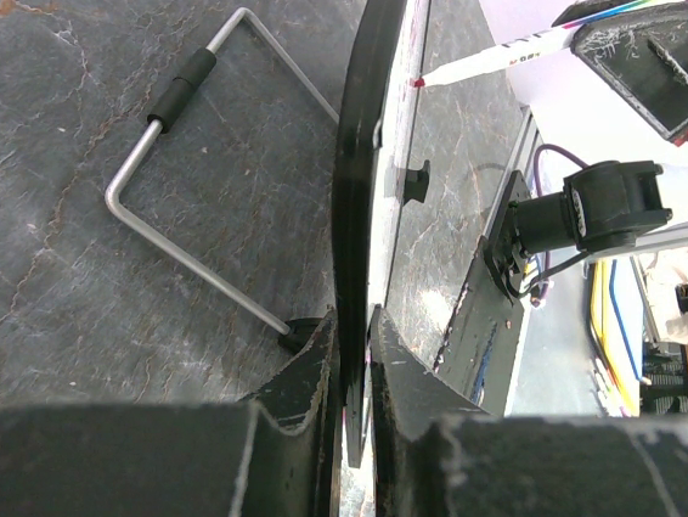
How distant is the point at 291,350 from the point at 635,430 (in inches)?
8.65

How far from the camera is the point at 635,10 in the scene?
201mm

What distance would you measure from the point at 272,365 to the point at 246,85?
0.149m

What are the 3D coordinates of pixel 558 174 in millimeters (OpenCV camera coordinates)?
(376, -147, 817)

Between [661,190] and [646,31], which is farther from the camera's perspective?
[661,190]

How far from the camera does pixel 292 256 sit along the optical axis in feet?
0.858

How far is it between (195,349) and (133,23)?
0.477 feet

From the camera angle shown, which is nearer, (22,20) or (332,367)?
(332,367)

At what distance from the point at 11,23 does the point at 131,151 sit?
0.185 ft

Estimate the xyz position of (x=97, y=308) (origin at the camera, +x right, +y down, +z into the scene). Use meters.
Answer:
(-0.089, 0.018, 0.176)

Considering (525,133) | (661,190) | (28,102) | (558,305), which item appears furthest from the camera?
(525,133)

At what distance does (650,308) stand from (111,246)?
5.167 ft

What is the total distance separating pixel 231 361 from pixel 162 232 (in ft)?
0.211

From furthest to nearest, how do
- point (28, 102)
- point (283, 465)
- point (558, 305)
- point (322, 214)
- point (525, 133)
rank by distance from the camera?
point (525, 133) > point (558, 305) > point (322, 214) > point (28, 102) > point (283, 465)

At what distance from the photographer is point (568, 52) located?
671 millimetres

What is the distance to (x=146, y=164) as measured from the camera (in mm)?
203

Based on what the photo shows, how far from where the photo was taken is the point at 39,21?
181 millimetres

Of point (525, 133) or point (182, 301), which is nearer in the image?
point (182, 301)

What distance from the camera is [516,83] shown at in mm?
732

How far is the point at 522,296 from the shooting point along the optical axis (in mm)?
514

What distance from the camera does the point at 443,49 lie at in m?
0.505

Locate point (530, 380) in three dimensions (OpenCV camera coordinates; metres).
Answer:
(0.205, 0.133, 0.513)

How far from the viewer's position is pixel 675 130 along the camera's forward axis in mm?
234
